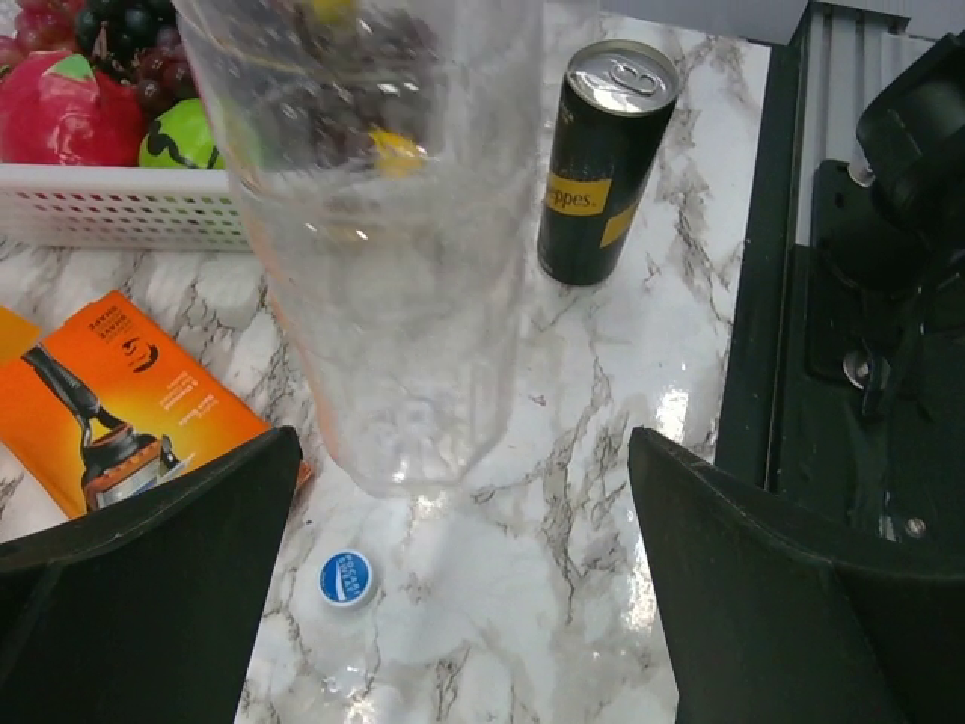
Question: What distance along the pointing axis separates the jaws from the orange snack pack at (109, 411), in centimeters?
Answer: That'd be 11.2 cm.

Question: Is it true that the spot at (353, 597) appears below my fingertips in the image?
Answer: Yes.

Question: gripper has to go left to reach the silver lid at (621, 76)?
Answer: no

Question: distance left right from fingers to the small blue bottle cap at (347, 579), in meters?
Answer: For the small blue bottle cap at (347, 579): 0.064 m left.

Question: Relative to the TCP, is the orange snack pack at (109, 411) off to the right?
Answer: no

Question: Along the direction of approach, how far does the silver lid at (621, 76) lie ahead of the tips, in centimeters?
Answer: It's 21.1 cm.

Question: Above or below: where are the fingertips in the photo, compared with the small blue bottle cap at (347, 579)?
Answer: In the photo, the fingertips are above the small blue bottle cap at (347, 579).

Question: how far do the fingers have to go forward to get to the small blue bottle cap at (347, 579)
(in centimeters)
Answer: 2.8 cm in the pointing direction.

